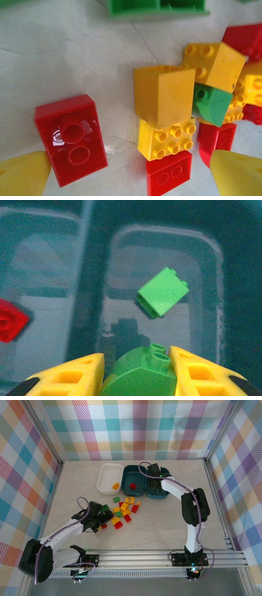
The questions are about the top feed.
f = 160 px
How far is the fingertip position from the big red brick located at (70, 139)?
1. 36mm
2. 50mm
1.

